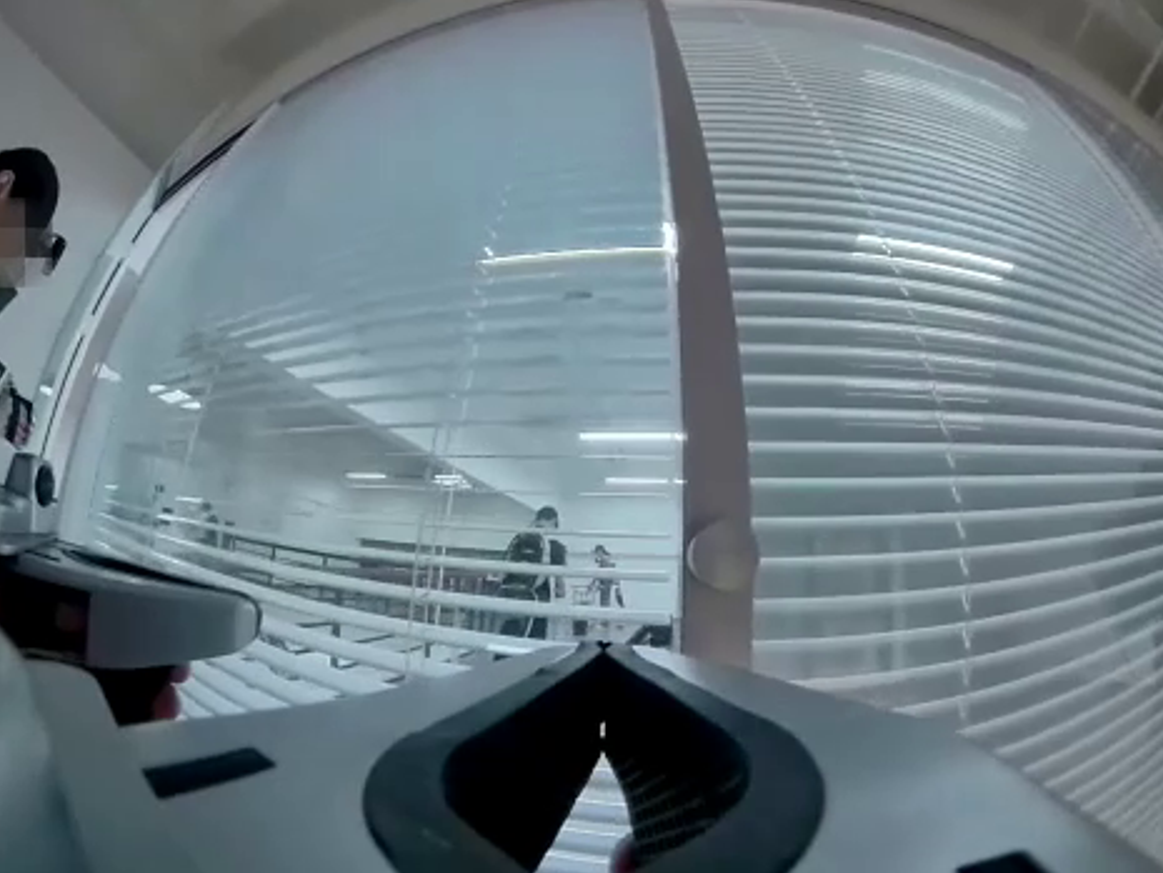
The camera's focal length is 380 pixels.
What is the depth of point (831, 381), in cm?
19.4
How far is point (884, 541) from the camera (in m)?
0.17
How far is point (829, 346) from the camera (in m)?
0.20
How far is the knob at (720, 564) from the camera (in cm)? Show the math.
Physical size ≈ 3.5 cm
Edges: (720, 519), (720, 591)
Size in pixels = 591 − 519 = 72 px
Depth = focal length × physical size / size in pixels = 380 × 3.5 / 72 = 18.5 cm
